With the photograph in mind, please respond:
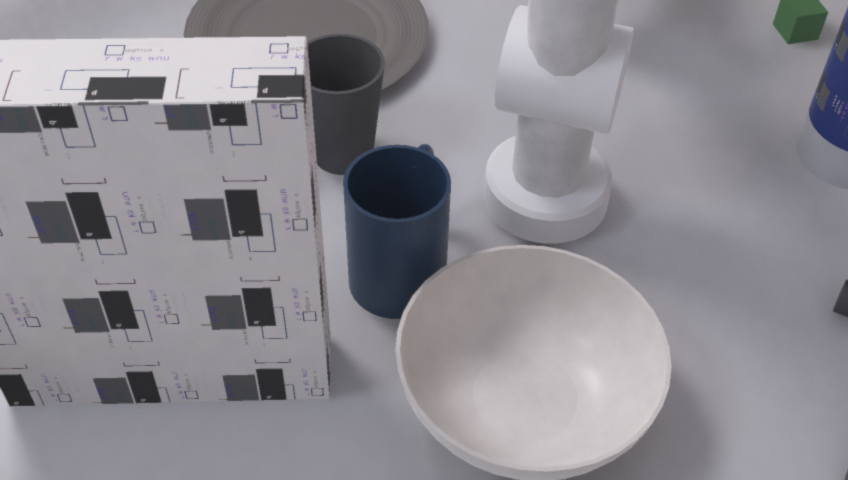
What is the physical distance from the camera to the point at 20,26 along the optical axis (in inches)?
41.06

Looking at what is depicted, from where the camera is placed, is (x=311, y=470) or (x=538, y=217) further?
(x=538, y=217)

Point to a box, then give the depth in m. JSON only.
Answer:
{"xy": [160, 222], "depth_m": 0.623}

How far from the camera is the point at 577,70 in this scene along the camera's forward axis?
75.4 cm

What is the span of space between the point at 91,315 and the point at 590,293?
349 mm

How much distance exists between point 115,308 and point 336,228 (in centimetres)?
23.8

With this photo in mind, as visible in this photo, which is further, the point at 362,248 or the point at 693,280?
the point at 693,280

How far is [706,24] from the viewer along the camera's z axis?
1.06 meters

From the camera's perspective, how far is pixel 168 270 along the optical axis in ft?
2.15

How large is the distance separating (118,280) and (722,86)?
1.971 ft

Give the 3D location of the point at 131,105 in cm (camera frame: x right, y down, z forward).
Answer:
(-15.1, -6.9, 55.5)

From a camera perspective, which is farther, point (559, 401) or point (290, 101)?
point (559, 401)

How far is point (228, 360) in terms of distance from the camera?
0.73 m

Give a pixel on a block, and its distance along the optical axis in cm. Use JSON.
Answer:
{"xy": [800, 20], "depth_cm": 102.5}

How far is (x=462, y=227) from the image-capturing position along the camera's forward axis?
0.88 metres

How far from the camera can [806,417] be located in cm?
76.7

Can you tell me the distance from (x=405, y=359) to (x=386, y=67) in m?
0.35

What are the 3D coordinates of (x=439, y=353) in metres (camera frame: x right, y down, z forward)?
(0.011, 0.082, 0.776)

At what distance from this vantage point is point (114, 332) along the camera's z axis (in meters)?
0.70
